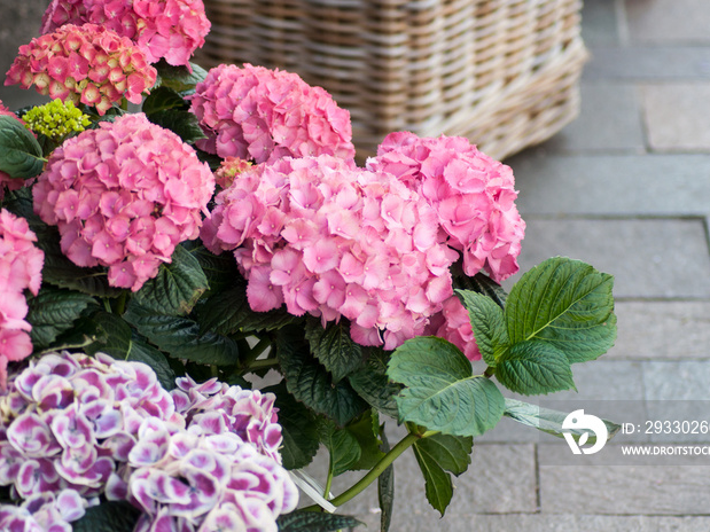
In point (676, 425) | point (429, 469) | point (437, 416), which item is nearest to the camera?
point (437, 416)

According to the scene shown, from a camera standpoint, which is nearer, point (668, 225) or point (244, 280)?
point (244, 280)

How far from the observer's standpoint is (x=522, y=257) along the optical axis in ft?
6.99

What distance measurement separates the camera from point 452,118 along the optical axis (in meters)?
1.99

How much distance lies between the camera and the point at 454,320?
790 mm

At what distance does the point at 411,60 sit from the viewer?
71.0 inches

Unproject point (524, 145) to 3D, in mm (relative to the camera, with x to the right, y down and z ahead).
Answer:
(466, -332, 2346)

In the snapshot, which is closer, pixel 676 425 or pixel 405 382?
pixel 405 382

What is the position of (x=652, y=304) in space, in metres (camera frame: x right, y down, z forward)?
(0.69, 0.09, 2.00)

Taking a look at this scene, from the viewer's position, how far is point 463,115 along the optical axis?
2007 mm

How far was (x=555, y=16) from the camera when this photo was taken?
2.17 m

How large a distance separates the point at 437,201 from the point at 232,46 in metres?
1.24

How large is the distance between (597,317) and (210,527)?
1.29ft

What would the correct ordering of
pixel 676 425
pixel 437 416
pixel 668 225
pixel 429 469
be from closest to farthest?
pixel 437 416 < pixel 429 469 < pixel 676 425 < pixel 668 225

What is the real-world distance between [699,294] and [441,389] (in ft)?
4.89

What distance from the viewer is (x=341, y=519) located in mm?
682

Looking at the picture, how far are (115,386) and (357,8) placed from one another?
1252 millimetres

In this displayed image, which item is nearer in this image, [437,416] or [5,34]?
[437,416]

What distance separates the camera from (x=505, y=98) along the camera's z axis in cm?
213

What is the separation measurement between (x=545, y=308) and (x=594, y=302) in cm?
4

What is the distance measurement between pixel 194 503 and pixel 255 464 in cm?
5

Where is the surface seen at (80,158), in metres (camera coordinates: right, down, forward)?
(-0.22, -0.09, 0.69)

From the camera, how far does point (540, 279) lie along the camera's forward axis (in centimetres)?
79
